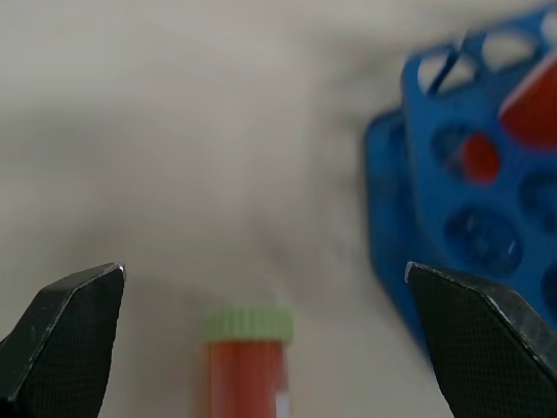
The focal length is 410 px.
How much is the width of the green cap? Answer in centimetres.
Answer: 1.0 centimeters
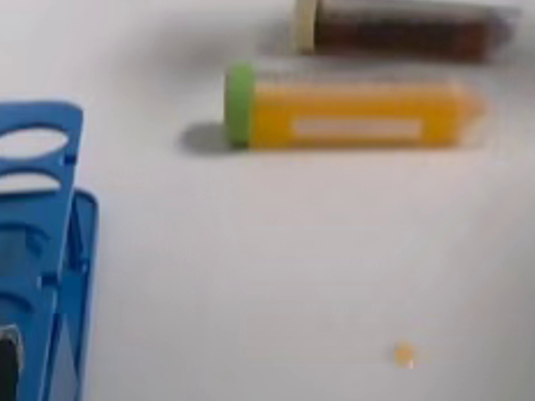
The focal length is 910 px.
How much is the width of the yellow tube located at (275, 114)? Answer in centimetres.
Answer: 3.1 centimeters
